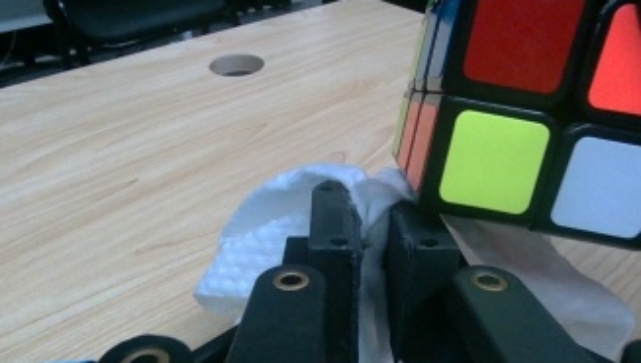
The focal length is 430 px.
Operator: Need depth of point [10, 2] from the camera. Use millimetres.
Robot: approx. 1474 millimetres
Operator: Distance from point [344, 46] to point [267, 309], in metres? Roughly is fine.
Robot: approx. 0.40 metres
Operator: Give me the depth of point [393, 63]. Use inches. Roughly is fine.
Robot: approx. 16 inches
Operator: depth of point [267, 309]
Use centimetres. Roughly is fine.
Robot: approx. 6 centimetres
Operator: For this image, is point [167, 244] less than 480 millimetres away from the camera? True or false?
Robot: true
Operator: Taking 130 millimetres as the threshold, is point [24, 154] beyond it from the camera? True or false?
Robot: true
